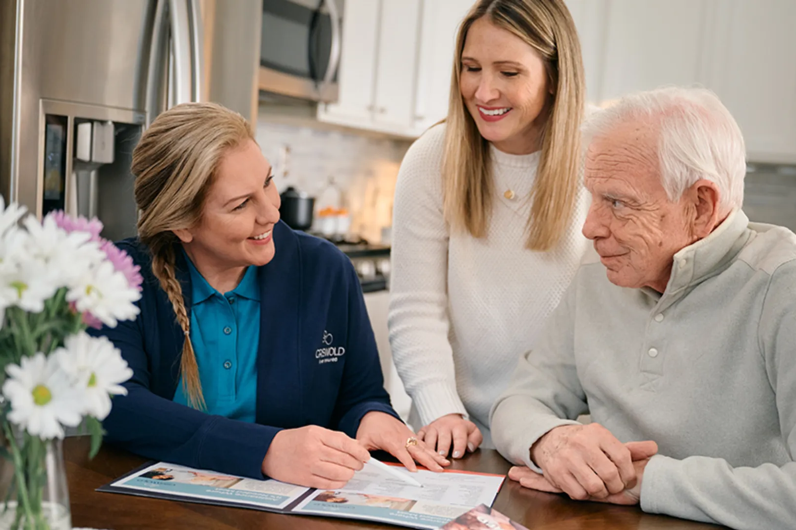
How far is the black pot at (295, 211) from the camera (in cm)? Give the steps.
Edges: (294, 187), (294, 229)
Physical size: about 19.7 cm
Apparent size = 229 - 187 = 42 px
Focal length: about 850 px
Distance from the camera = focal length * physical size / apparent size = 850 * 19.7 / 42 = 398.7 cm
